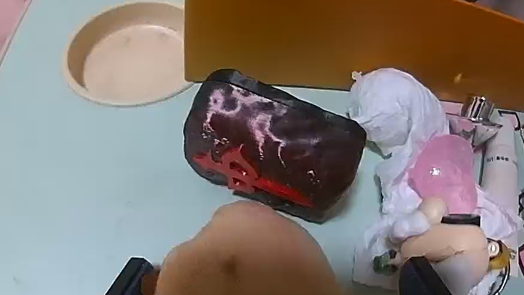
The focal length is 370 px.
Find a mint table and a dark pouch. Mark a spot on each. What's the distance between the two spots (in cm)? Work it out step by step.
Mint table: at (49, 187), depth ≈ 12.2 cm
Dark pouch: at (270, 153), depth ≈ 11.0 cm
Gap across the image ≈ 8.7 cm
Depth gap = 12.2 - 11.0 = 1.2 cm
Total distance = sqrt(gap across the image^2 + depth gap^2) = sqrt(8.7^2 + 1.2^2) = 8.8 cm
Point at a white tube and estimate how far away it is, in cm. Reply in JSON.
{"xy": [498, 163], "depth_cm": 15.2}
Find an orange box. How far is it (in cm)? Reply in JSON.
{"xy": [337, 36], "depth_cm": 14.0}
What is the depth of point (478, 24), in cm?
12.9
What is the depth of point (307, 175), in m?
0.11
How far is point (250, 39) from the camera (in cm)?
14.0
